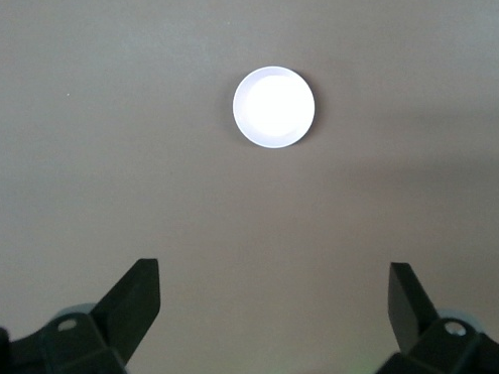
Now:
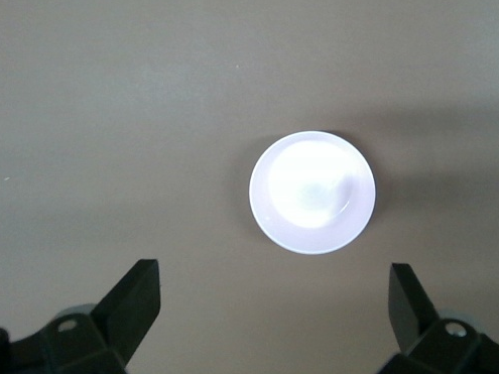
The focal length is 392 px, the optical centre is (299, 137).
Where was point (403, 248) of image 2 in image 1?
[336, 152]
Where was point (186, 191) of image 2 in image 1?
[191, 107]
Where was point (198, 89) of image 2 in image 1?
[200, 37]
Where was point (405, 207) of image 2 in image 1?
[338, 123]
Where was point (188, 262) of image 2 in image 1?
[190, 157]
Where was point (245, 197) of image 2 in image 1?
[230, 112]
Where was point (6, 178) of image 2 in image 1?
[67, 95]
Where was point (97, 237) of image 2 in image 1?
[128, 137]
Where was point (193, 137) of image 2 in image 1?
[196, 70]
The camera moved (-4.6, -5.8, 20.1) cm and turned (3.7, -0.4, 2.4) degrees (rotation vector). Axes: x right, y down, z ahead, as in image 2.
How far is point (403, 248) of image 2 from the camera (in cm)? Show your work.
Same point in image 1: (336, 152)
Lens distortion: small
Corrected for the turn = (336, 152) rotated by (-3.7, 0.4, -2.4) degrees = (340, 176)
Parallax in y = 176 − 248 = -72 px
Pixels from centre = 176 − 137 = 39 px
Depth = (focal length × move down − pixels from centre × move ahead) ÷ parallax = (392 × (-5.8) − 39 × 20.1) ÷ (-72) = (-2273.6 − 783.9) ÷ (-72) = -3057.5 ÷ (-72) = 42.5 cm
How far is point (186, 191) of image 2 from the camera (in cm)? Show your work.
Same point in image 1: (191, 107)
Lens distortion: small
Corrected for the turn = (191, 107) rotated by (-3.7, 0.4, -2.4) degrees = (194, 137)
Parallax in y = 137 − 191 = -54 px
Pixels from centre = 137 − 137 = 0 px
Depth = (focal length × move down − pixels from centre × move ahead) ÷ parallax = (392 × (-5.8) − 0 × 20.1) ÷ (-54) = (-2273.6 − 0) ÷ (-54) = -2273.6 ÷ (-54) = 42.1 cm
